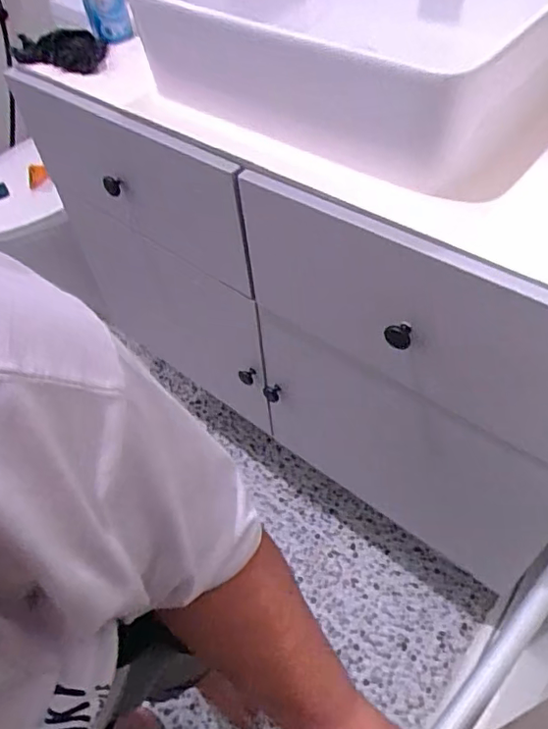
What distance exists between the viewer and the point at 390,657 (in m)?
1.086

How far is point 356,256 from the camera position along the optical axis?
0.616 metres

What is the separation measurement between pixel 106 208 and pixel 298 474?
2.415ft

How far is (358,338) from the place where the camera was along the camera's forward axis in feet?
2.319

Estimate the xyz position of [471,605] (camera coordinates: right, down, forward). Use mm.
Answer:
(393, 480, 1125)

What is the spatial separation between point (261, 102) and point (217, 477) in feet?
1.757

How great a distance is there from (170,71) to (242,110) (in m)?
0.120

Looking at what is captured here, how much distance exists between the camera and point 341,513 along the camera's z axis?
1284 mm

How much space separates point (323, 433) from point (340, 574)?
37.8 cm

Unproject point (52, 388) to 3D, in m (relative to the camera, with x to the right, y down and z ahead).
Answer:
(-0.083, 0.009, 0.215)

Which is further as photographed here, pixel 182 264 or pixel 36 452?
pixel 182 264

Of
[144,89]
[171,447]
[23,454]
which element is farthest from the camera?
[144,89]

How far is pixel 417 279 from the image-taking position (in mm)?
584

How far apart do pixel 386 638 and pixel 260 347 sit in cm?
63.5

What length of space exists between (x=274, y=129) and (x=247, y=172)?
0.098 metres

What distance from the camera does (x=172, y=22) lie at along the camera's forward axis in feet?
2.343

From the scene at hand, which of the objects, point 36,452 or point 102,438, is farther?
point 102,438

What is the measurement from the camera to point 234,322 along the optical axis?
3.056 ft

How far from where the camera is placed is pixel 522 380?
0.598m

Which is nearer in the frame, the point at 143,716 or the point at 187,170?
the point at 187,170

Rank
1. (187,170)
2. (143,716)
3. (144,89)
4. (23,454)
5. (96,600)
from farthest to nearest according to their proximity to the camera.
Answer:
(143,716) > (144,89) > (187,170) > (96,600) > (23,454)

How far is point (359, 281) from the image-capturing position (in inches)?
25.07

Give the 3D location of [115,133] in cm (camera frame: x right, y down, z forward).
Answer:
(-22.4, -32.7, 81.3)
